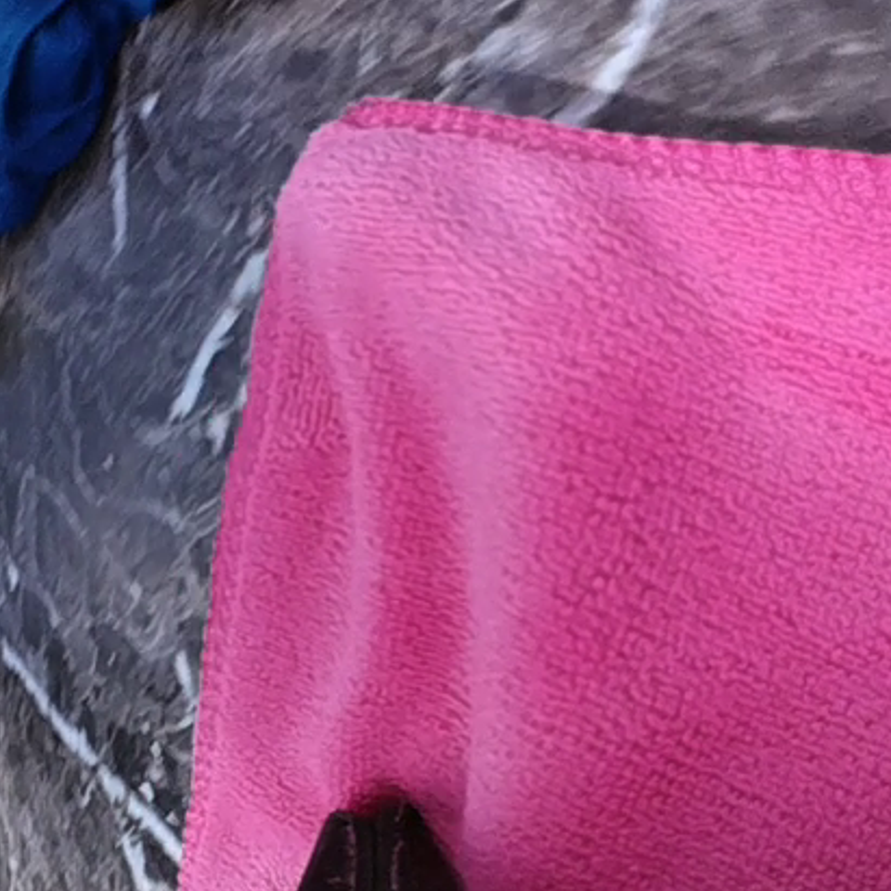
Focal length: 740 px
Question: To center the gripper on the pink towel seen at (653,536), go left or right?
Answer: right

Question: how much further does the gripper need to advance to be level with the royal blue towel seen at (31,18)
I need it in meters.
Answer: 0.155

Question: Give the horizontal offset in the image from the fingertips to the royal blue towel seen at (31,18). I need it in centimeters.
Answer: left by 10.2

